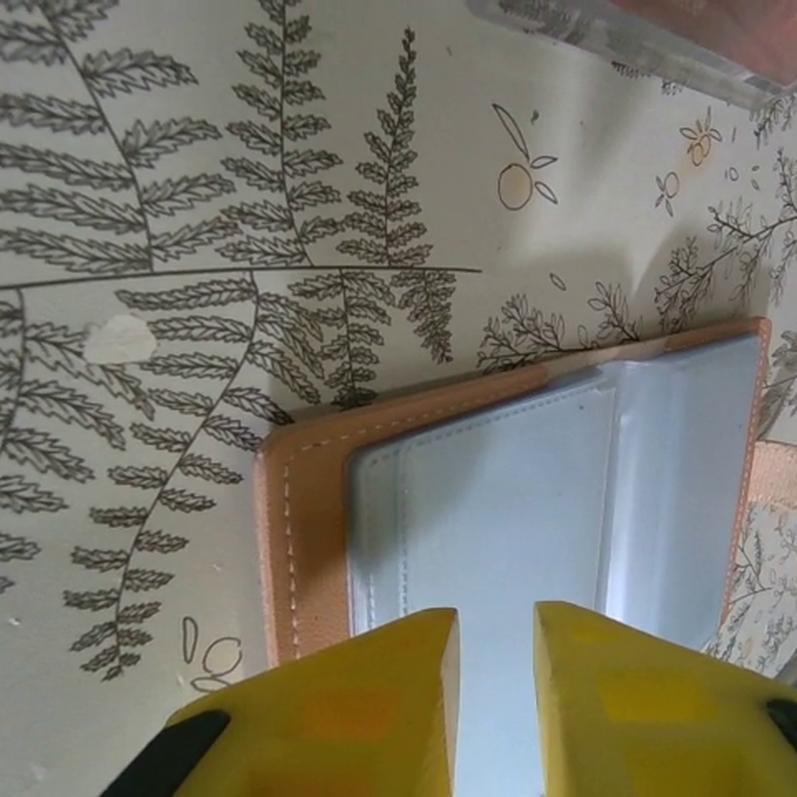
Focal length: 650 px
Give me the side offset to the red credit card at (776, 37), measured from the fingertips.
2 in right
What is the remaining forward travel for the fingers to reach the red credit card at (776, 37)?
3 in
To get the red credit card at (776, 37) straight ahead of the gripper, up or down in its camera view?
up
